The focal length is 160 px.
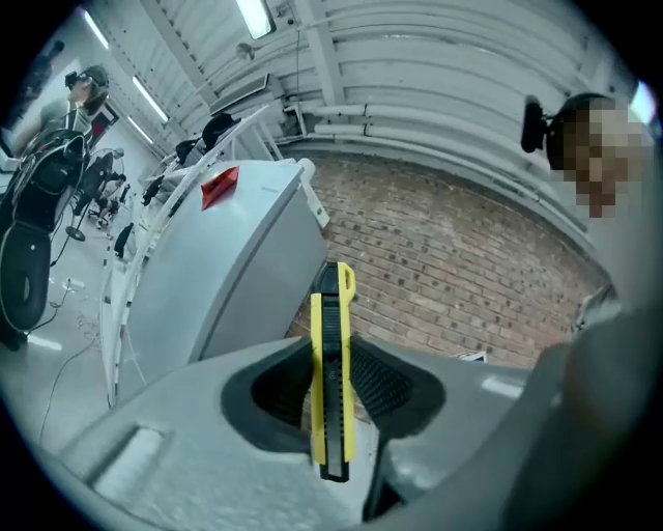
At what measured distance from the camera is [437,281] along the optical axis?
30.16 inches

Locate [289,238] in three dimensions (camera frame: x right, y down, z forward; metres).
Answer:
(-0.139, -0.085, 0.507)

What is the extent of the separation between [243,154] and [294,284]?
0.99m

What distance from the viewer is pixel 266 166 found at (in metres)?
0.42

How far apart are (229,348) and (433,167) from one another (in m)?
1.73

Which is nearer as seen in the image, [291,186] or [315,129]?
[291,186]

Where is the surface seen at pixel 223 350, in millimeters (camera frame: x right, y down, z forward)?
(-328, 263, 385)

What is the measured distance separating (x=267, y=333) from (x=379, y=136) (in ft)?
4.93

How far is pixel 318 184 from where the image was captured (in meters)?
1.22

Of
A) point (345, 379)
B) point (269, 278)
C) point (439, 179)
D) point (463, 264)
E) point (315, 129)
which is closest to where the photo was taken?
point (345, 379)

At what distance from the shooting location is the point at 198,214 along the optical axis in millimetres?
414

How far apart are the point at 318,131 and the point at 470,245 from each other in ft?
4.96

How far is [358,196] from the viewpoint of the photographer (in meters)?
1.08

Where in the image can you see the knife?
[333,372]

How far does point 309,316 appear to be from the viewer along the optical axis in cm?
84.8

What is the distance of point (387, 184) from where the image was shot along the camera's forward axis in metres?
1.07

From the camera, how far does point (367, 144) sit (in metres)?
1.31

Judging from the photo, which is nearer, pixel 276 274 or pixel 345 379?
pixel 345 379
